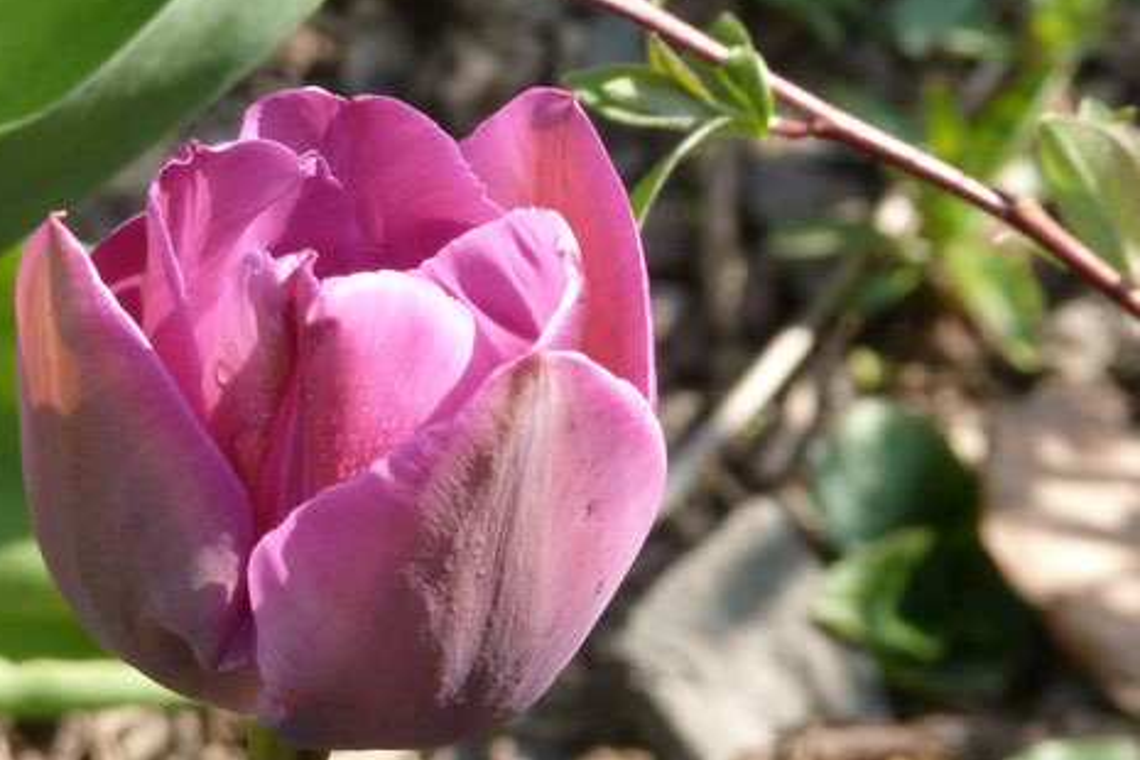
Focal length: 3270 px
the depth at the outer petal at (x=126, y=484)? Report lengths in centimeters. -> 25.8
Determine whether the pink tulip is narrower than 9 cm. -> Yes
